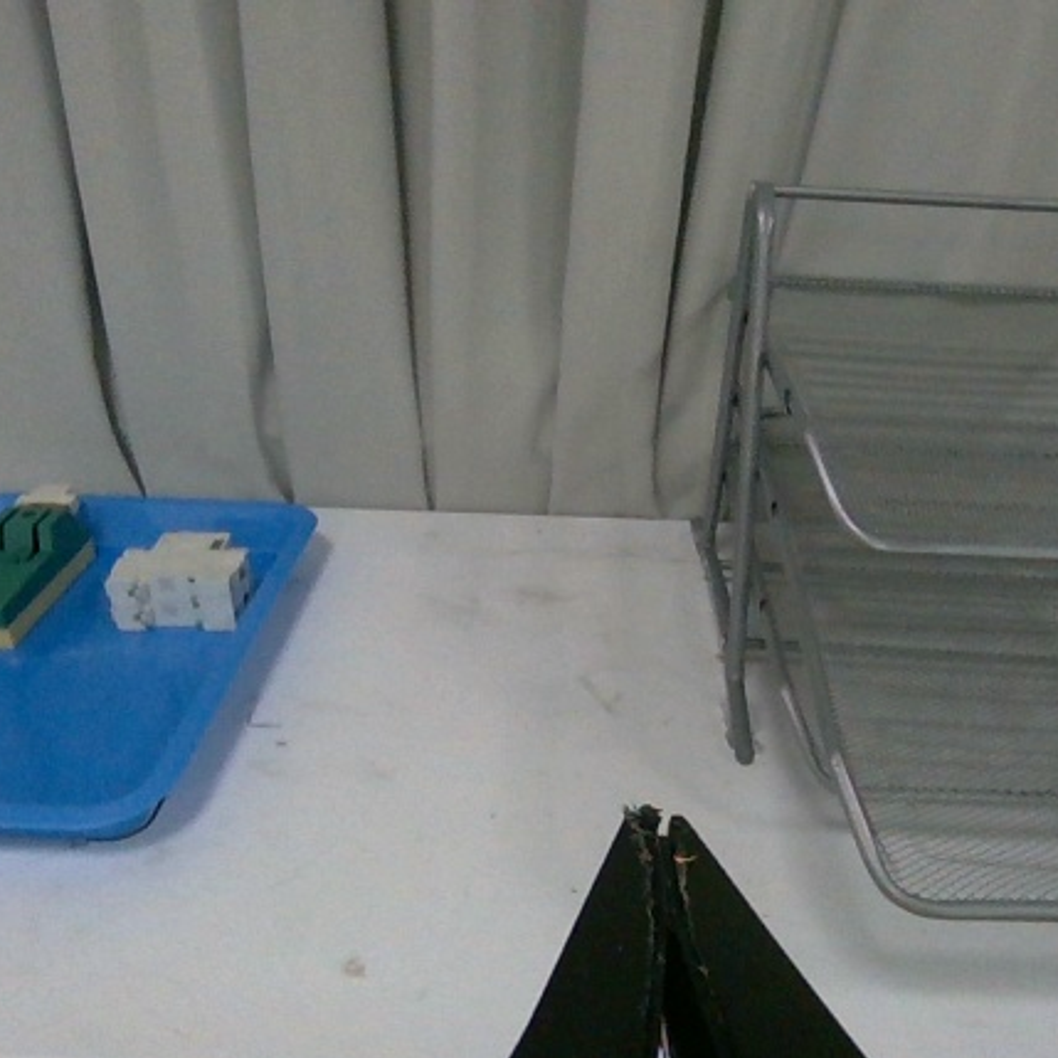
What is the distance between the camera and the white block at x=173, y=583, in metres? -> 0.605 metres
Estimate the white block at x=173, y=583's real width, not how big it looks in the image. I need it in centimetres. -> 8.7 centimetres
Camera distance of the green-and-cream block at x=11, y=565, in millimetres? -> 626 millimetres
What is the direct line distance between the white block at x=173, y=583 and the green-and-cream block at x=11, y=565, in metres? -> 0.116 metres
